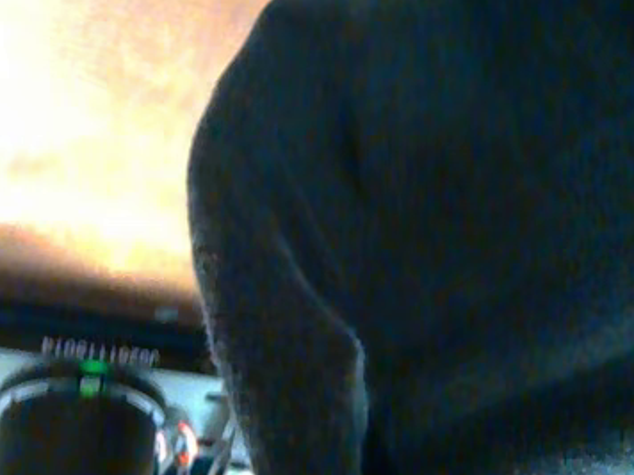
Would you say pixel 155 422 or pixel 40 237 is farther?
pixel 155 422

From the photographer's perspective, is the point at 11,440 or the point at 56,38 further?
the point at 11,440

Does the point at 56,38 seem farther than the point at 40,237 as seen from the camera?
No

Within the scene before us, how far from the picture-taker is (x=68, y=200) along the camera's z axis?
8.10 inches

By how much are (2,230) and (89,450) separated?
0.280ft

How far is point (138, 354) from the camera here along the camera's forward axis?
23.7 cm

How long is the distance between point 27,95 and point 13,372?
0.110 m

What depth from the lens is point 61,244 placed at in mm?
220

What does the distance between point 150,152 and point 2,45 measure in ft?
0.170

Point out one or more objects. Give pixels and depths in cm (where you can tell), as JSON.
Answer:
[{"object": "black cylinder", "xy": [70, 468], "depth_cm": 20.1}, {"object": "small green light", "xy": [93, 385], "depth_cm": 22.5}, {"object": "shirt", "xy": [568, 212]}]

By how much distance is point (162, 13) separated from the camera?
0.163 m

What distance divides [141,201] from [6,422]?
0.306 feet

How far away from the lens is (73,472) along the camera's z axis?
20.1 cm

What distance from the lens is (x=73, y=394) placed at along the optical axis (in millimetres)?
219

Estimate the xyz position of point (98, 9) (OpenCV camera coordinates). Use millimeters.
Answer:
(-60, -63, 161)

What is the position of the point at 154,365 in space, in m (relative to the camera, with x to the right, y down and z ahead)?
(-0.067, 0.052, 0.240)

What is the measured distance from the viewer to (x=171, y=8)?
162 mm

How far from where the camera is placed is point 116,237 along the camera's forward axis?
22.0 cm
